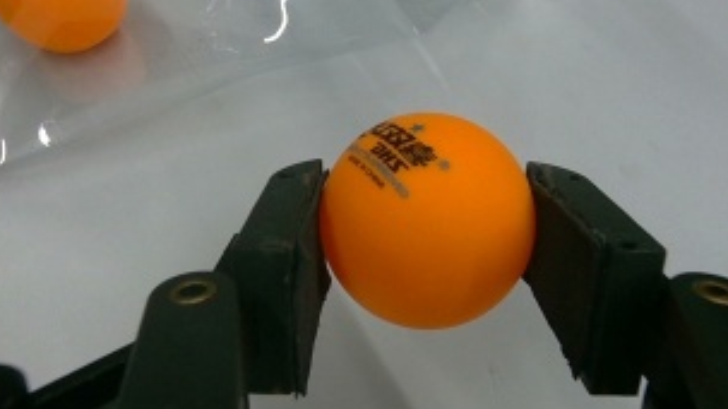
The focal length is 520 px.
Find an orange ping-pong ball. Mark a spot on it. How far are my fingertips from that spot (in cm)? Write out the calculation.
Where the fingertips would meet: pixel (422, 202), depth ≈ 11.2 cm
Orange ping-pong ball: pixel (426, 210), depth ≈ 7.0 cm
Ahead = object depth − fingertip depth = 7.0 − 11.2 = -4.2 cm
Right of the fingertips ≈ -0.3 cm
Down from the fingertips ≈ -0.1 cm
Straight-line distance = √(ahead² + right² + down²) = √((-4.2)² + (-0.3)² + (-0.1)²) = 4.2 cm
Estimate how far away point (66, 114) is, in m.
0.168
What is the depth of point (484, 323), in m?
0.159
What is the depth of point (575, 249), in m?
0.074
